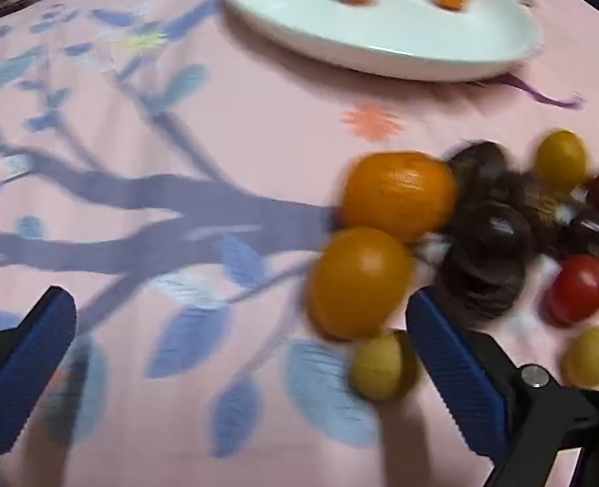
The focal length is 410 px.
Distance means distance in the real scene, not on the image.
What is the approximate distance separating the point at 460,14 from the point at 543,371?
34.1 centimetres

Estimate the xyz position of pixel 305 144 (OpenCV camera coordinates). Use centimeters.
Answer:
(0.3, -4.9, 20.0)

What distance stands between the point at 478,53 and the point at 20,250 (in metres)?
0.323

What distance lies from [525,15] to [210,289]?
323mm

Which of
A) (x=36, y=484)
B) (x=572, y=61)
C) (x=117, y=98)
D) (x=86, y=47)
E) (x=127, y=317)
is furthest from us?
(x=572, y=61)

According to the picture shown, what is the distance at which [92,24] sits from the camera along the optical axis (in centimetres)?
26.2

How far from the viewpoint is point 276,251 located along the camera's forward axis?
0.537ft

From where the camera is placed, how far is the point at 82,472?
0.350 ft

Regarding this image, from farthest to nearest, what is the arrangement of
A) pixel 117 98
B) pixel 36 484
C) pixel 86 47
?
pixel 86 47, pixel 117 98, pixel 36 484

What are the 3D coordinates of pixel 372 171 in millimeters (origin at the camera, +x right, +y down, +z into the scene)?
(28, -26, 151)

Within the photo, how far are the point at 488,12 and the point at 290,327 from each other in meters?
0.334

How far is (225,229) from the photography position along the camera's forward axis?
167 mm

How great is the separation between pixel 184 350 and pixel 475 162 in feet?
0.447

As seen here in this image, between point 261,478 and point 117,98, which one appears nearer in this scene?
point 261,478

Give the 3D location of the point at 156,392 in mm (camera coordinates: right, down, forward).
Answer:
(-46, 52, 127)

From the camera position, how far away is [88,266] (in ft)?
0.494

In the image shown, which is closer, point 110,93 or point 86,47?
point 110,93

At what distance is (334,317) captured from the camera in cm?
13.5

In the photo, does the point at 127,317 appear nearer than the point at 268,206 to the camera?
Yes

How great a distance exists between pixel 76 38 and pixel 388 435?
323 millimetres

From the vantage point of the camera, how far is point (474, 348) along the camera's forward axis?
0.090 meters

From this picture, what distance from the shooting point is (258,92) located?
22.0 cm

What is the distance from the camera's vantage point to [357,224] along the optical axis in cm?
15.3
